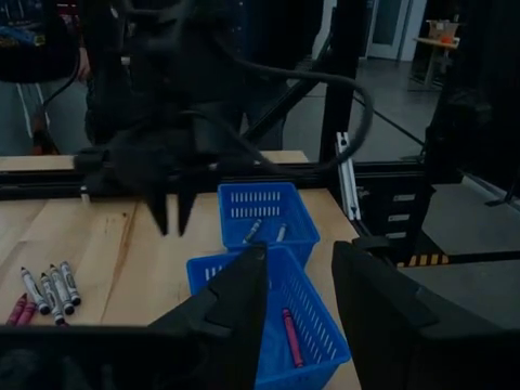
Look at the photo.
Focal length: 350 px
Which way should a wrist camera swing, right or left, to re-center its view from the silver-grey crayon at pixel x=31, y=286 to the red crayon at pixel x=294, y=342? right
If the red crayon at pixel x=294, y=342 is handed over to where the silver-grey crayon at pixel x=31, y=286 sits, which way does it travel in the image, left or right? left
